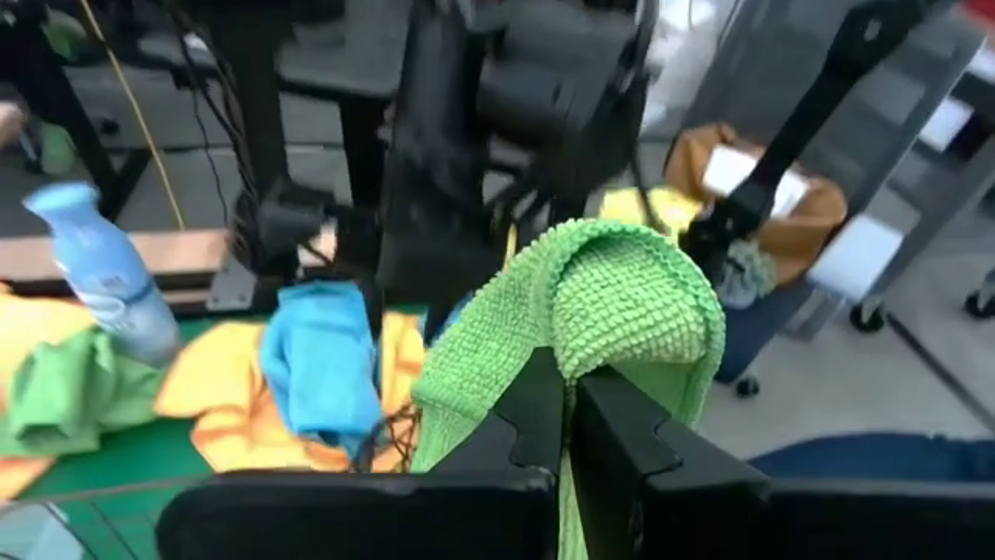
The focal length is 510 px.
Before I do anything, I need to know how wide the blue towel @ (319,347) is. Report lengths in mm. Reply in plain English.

About 114 millimetres.

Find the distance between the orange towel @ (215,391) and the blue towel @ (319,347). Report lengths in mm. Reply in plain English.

Around 109 millimetres, point to point.

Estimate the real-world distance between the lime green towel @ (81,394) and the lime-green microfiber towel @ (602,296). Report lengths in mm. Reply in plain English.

Around 540 millimetres.

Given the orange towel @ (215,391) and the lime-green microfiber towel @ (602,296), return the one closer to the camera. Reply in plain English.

I'd say the lime-green microfiber towel.

